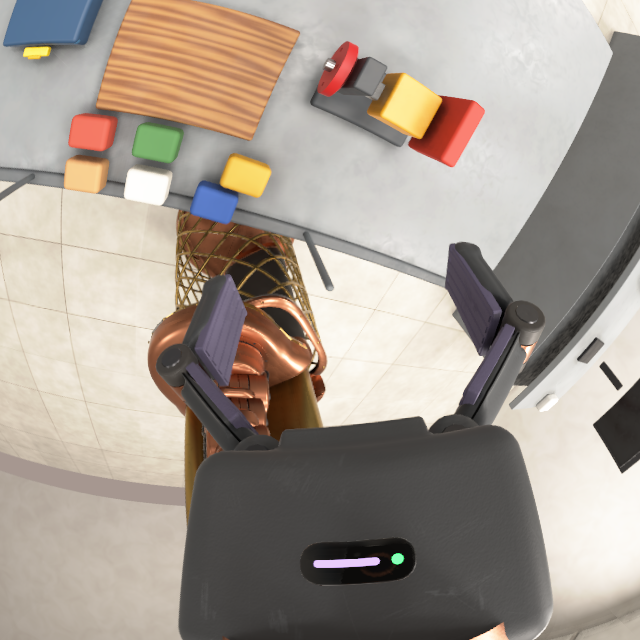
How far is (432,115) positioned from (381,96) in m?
0.081

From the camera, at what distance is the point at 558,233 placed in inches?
58.97

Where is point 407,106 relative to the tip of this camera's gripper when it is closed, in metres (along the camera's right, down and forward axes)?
(0.115, -0.285, 0.214)

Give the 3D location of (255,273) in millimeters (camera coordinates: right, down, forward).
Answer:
(-258, -186, 1193)

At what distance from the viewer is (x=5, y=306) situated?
49.66 inches

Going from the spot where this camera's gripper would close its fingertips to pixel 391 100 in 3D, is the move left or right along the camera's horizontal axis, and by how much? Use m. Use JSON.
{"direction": "right", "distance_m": 0.090}

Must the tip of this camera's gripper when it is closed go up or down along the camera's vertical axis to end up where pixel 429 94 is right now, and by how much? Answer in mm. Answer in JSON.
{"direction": "up", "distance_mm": 308}

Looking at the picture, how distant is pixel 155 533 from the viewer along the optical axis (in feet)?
11.527

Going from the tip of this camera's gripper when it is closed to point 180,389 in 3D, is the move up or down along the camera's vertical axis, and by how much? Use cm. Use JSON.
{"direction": "down", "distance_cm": 4.4}

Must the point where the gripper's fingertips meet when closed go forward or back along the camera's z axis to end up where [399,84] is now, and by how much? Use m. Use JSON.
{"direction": "forward", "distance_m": 0.190}

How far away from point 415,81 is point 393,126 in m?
0.084

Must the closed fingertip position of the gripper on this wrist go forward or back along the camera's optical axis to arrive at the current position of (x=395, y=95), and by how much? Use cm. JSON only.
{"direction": "forward", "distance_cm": 20.0}

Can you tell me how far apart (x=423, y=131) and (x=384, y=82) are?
0.097 meters

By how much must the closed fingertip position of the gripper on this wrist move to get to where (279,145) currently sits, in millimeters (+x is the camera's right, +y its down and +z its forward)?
(-83, -298, 354)

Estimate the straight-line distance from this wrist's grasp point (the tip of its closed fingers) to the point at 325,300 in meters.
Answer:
1.774

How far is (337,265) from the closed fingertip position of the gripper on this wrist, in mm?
1645

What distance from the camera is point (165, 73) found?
0.333 m

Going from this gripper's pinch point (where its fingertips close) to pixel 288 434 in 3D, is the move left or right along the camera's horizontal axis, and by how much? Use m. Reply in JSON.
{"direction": "left", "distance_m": 0.017}

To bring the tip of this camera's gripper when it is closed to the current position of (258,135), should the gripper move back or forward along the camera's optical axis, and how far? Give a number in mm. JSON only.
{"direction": "forward", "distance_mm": 333}

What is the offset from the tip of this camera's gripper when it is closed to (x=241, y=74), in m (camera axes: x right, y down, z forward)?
(-0.137, -0.379, 0.236)
